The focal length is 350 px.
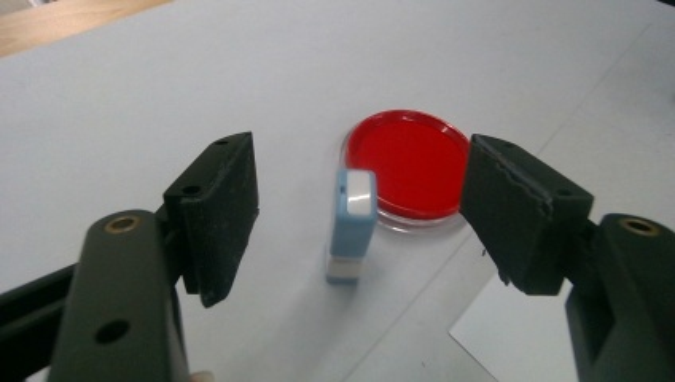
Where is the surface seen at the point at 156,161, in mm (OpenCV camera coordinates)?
(-101, -17, 192)

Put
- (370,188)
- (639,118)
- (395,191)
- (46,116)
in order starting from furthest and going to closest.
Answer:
(639,118)
(46,116)
(395,191)
(370,188)

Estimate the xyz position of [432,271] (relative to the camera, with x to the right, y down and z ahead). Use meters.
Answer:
(0.046, 0.039, 0.169)

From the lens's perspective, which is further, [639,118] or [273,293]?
[639,118]

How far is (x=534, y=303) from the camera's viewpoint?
0.538 ft

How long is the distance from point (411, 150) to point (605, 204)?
0.395 ft

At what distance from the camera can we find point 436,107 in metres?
0.240

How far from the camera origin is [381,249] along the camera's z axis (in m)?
0.174

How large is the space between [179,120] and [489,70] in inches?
9.08

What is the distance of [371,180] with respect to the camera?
0.428 feet

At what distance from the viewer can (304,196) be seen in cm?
18.8

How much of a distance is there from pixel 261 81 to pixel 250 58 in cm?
2.8

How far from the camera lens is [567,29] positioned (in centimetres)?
31.9

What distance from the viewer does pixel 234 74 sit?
0.241 m

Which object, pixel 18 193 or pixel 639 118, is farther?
pixel 639 118

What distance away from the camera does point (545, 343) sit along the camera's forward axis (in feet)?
0.505

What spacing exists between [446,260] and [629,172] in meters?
0.148
